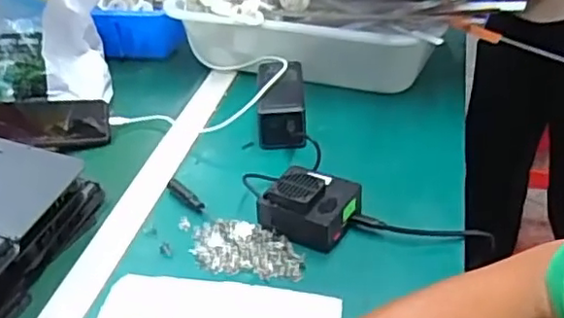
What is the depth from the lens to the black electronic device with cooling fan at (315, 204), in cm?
59.7
